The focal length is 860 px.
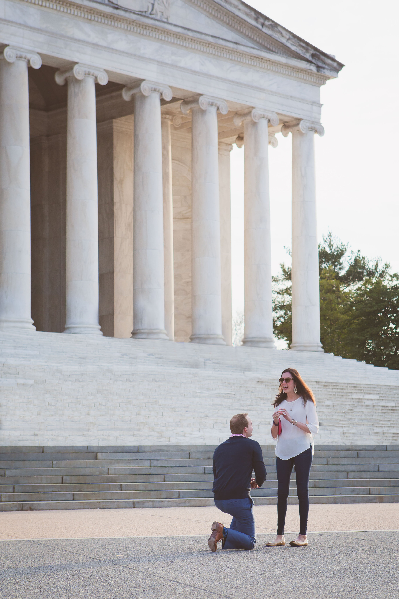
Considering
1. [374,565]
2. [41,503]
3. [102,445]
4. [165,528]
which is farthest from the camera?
[102,445]

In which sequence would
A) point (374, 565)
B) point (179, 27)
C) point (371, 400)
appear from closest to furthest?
point (374, 565)
point (371, 400)
point (179, 27)

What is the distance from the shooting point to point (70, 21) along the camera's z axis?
59.6 m

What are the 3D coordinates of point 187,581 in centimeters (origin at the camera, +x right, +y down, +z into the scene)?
(-20, 459, 1395)

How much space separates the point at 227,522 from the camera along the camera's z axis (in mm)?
24156

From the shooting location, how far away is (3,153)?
56.4m

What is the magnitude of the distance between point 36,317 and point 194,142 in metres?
23.1

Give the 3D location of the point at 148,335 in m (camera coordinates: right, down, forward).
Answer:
(-3.70, 2.62, 62.25)

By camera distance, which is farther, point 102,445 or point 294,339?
point 294,339

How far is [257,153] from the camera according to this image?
70.6 meters

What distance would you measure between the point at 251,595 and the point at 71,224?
160 feet

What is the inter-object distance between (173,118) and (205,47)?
8.69 m

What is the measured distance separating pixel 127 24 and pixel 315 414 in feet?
161

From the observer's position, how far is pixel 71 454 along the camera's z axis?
33031mm

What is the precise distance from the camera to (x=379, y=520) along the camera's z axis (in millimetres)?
24734

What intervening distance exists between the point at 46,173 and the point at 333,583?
229 feet

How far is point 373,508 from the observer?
2970 centimetres

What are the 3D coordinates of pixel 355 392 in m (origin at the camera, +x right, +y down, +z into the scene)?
(9.87, 5.86, 54.25)

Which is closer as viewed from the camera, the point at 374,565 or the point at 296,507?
the point at 374,565

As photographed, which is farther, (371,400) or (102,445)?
(371,400)

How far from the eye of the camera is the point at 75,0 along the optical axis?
2298 inches

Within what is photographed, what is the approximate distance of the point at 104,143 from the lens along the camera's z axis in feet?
249

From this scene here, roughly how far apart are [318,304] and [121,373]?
3064 centimetres
